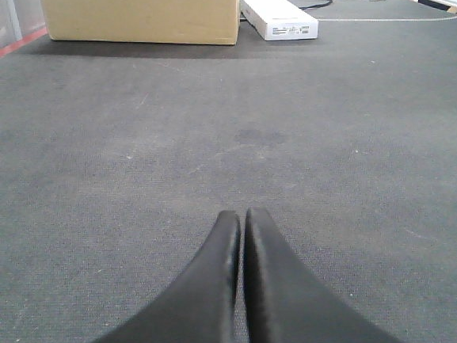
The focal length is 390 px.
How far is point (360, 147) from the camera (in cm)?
50.1
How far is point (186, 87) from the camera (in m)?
0.693
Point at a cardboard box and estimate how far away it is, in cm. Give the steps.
Location: (138, 1)
Edge pixels: (42, 5), (238, 5)
Size in the image = 238 - 42 = 196 px
Physical size ≈ 45.2 cm
Distance from the camera = focal length · physical size / size in the image = 390 · 45.2 / 196 = 89.9 cm
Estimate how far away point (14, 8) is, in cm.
101.8
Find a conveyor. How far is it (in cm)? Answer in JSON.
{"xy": [317, 123], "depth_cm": 56.6}
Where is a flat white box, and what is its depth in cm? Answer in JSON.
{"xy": [277, 17], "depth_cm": 104.8}
